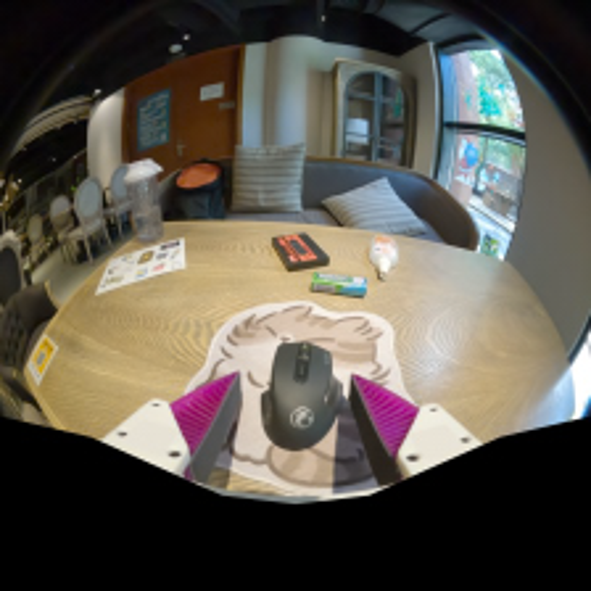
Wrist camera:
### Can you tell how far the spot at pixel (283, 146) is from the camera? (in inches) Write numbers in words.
forty-seven inches

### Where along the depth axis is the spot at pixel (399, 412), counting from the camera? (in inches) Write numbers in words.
four inches

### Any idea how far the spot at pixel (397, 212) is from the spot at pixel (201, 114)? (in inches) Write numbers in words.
one hundred five inches

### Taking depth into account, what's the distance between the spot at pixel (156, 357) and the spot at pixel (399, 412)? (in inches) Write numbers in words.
eleven inches

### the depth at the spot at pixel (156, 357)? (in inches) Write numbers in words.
ten inches

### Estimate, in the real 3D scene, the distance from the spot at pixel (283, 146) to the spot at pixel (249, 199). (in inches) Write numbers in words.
sixteen inches

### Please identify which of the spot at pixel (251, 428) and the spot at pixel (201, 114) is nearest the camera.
the spot at pixel (251, 428)

